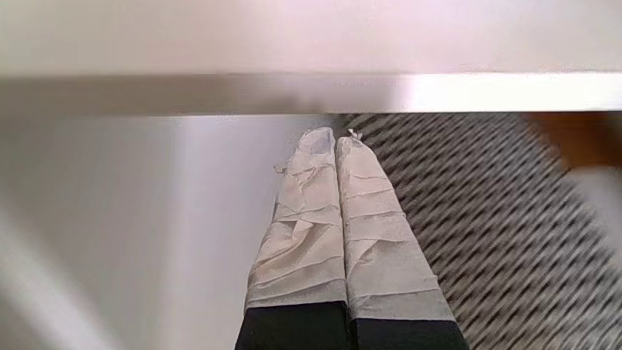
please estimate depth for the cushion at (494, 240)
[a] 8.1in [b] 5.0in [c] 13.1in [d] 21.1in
[d]
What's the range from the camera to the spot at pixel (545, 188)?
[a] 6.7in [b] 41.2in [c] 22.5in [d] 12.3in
[c]
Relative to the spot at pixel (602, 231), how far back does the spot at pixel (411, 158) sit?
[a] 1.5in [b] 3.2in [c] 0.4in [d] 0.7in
[b]
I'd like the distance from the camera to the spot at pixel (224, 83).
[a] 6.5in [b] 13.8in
[a]
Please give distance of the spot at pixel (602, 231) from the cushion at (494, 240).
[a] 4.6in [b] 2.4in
[a]
